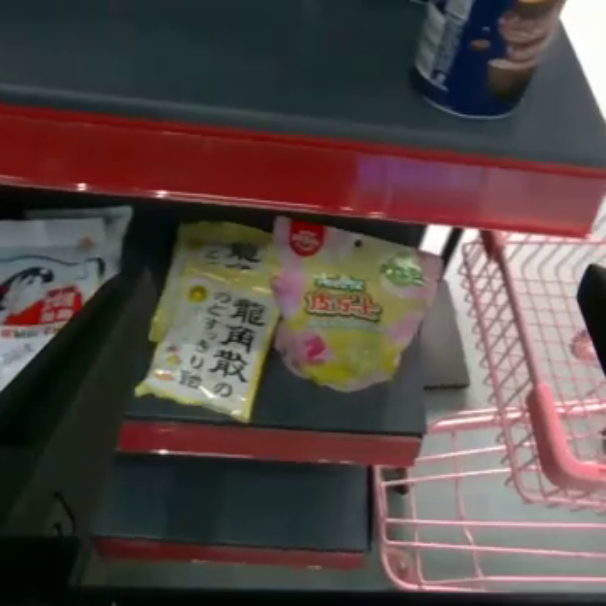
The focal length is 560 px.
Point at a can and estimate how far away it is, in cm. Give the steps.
Position in the image: (485, 36)
Opposite edges: (414, 58), (539, 58)
Size in the image = 539 - 414 = 125 px
True size ~ 6.2 cm
Distance = focal length * true size / size in the image = 560 * 6.2 / 125 = 27.8 cm
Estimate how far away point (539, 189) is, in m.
0.294
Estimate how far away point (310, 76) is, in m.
0.302
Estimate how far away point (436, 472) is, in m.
1.121
